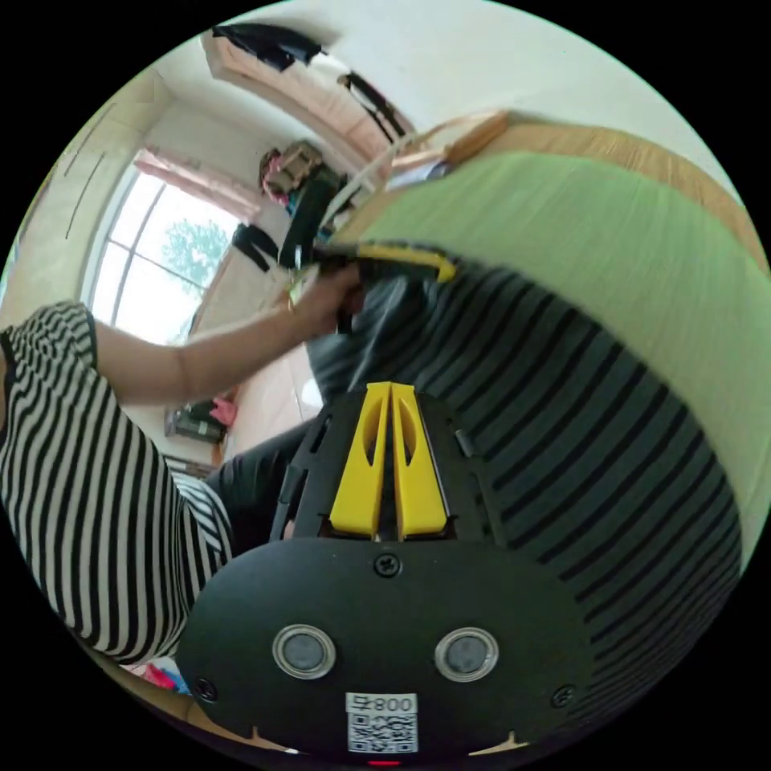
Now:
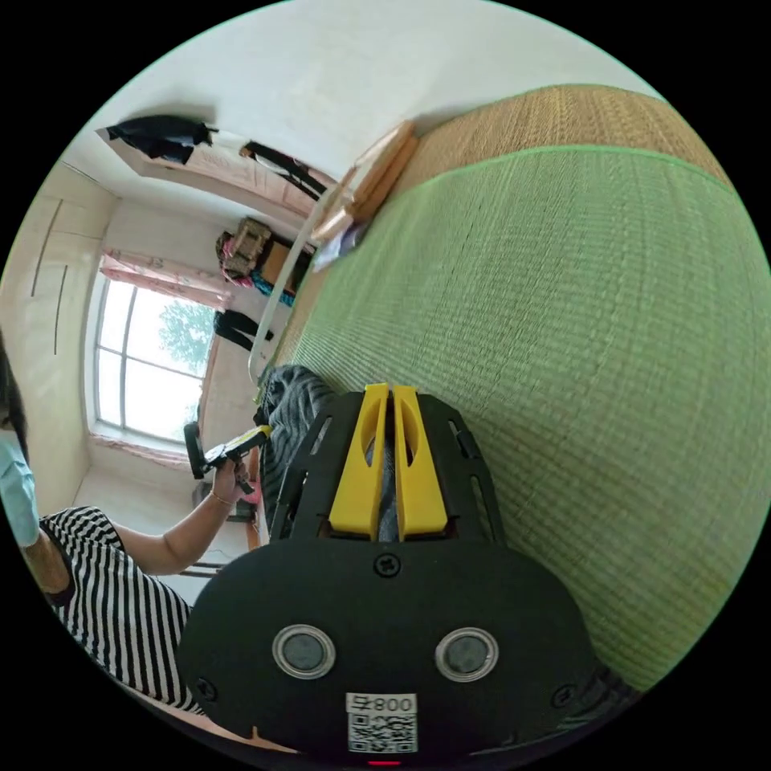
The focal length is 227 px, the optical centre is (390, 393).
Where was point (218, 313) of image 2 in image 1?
[242, 225]
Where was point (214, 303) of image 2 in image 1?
[241, 214]
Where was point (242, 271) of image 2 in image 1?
[284, 187]
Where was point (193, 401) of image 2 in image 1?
[190, 312]
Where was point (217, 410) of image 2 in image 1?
[214, 321]
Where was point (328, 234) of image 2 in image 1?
[409, 165]
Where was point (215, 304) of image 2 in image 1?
[241, 216]
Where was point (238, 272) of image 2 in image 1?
[279, 187]
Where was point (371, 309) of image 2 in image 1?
[463, 211]
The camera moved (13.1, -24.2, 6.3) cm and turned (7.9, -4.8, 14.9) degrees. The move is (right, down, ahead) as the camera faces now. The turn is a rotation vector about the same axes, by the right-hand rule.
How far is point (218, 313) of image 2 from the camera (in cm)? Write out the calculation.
Same point in image 1: (242, 225)
Lens distortion: too large to triangulate
Depth by eye ≈ 252.6 cm
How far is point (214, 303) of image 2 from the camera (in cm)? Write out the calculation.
Same point in image 1: (241, 214)
Lens distortion: too large to triangulate
Depth by eye ≈ 242.7 cm
